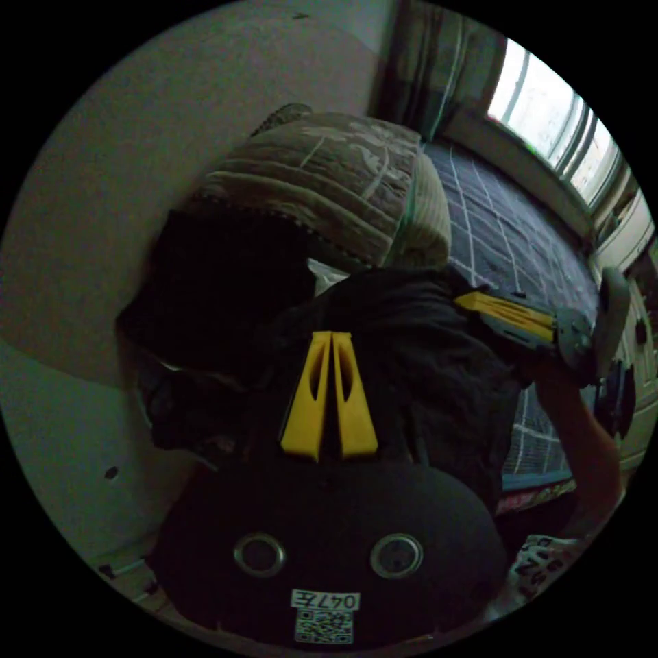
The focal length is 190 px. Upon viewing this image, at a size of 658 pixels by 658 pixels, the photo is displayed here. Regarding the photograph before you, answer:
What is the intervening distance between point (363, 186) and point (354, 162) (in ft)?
0.17

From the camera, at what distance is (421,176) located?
1.020ft

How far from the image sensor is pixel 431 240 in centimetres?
28.7

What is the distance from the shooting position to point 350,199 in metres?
0.23

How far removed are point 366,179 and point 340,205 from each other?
72mm

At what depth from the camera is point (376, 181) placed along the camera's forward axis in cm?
24.2

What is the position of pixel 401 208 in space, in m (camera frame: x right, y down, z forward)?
(0.109, -0.199, 0.254)

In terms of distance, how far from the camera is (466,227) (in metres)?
0.47

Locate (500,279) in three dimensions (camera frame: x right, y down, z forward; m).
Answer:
(0.471, -0.157, 0.407)

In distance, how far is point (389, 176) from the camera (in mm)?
250

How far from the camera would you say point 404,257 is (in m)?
0.31

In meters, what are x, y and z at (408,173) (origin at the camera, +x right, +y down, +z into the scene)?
(0.142, -0.300, 0.267)

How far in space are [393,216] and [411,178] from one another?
122mm

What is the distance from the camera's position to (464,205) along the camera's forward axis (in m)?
0.52

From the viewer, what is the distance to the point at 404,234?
28.1cm
